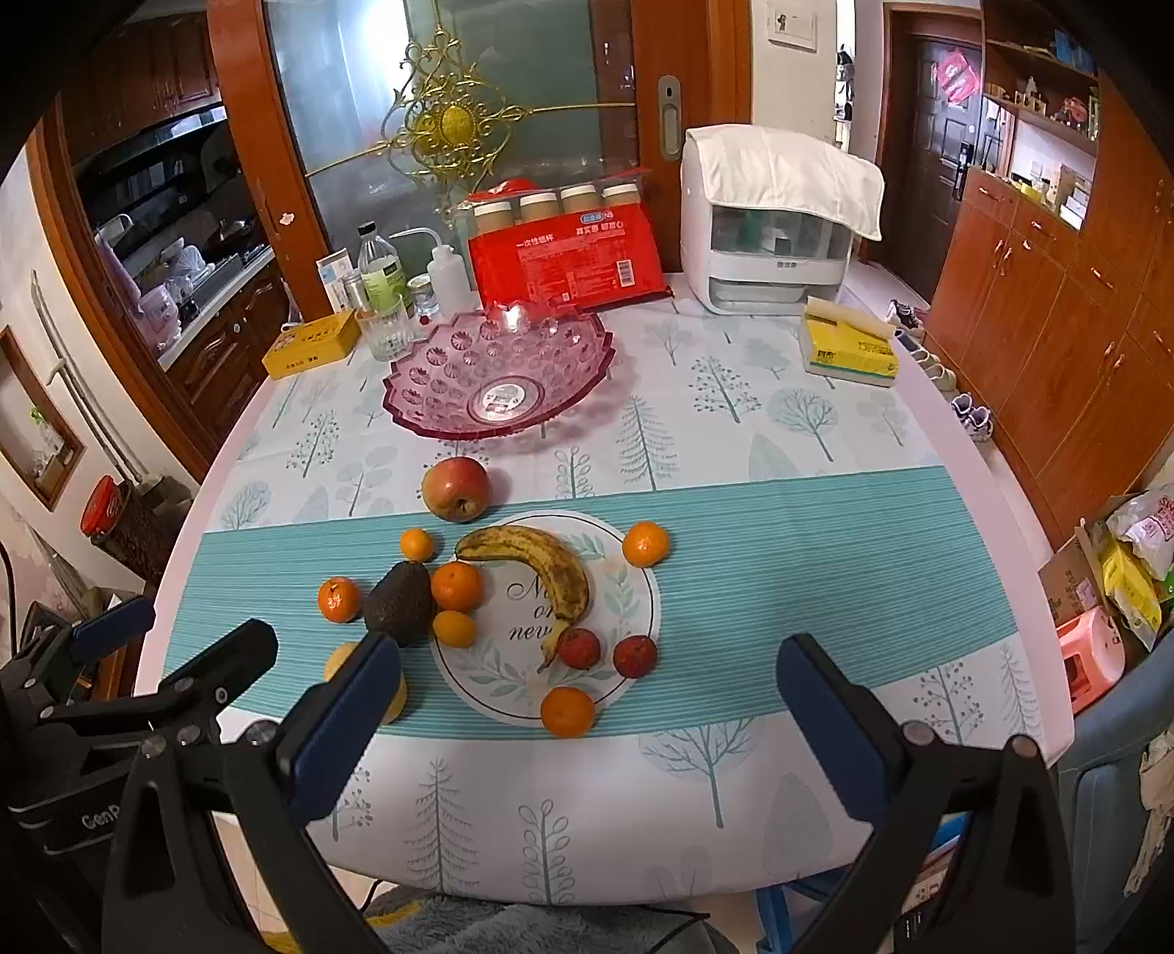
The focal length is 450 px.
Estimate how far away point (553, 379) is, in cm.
55.4
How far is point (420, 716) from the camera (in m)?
0.328
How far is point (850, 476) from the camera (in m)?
0.439
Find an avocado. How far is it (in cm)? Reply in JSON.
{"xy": [401, 607], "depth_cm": 34.0}
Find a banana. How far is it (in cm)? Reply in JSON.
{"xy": [556, 564], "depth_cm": 37.4}
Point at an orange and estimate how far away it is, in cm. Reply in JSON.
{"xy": [569, 710], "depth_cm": 29.8}
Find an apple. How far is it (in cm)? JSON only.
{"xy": [454, 488], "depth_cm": 40.1}
